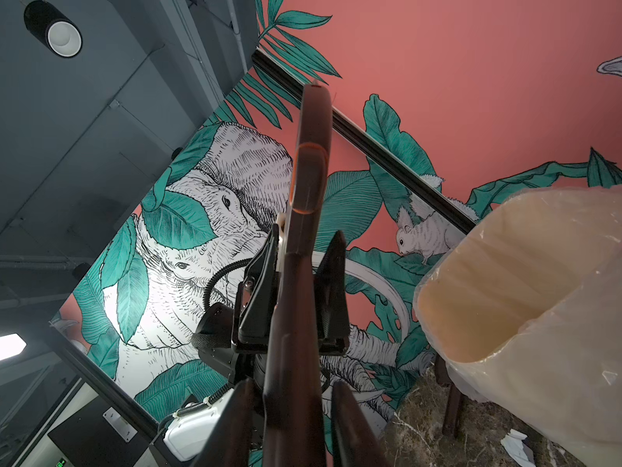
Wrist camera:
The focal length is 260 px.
Can you tell if pixel (407, 20) is closer to the camera than pixel (442, 193)? yes
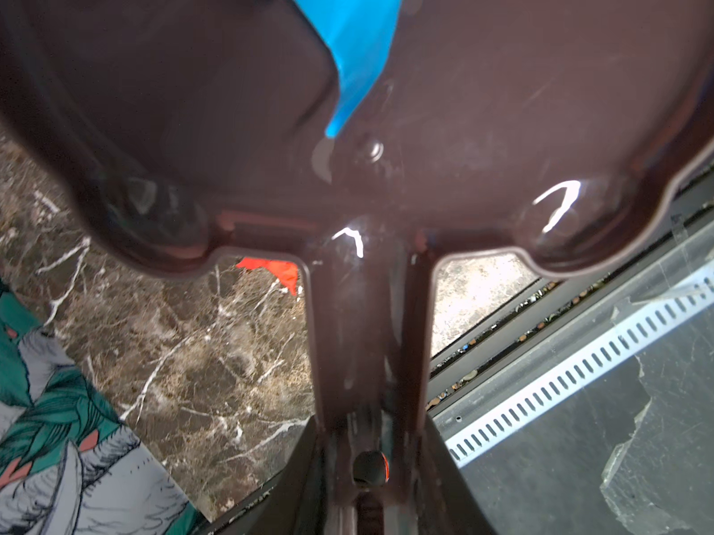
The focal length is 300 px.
Can you tell if pixel (703, 466) is closer to the camera than pixel (195, 492)? yes
